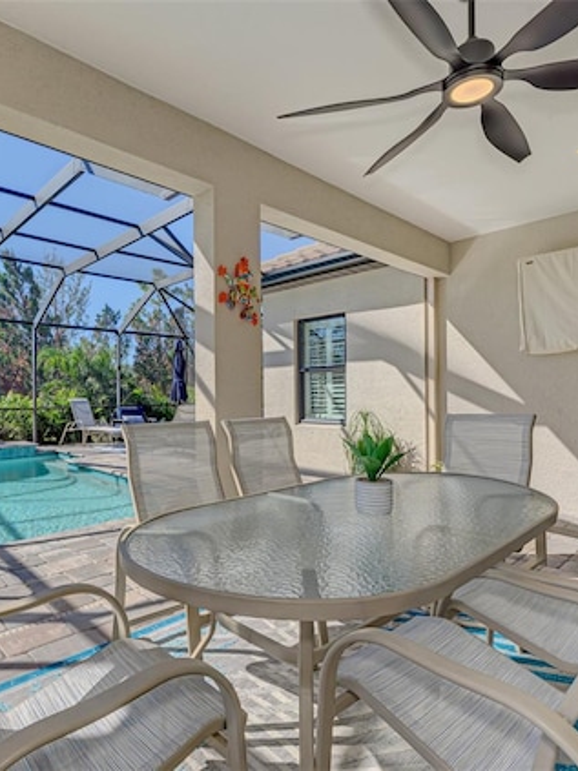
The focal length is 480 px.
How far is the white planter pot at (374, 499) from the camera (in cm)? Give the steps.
Opposite edges: (354, 496), (393, 496)
Real size ~ 16.3 cm
Apparent size = 393 - 354 = 39 px
Distance from the camera = focal length * real size / apparent size = 480 * 16.3 / 39 = 200.6 cm
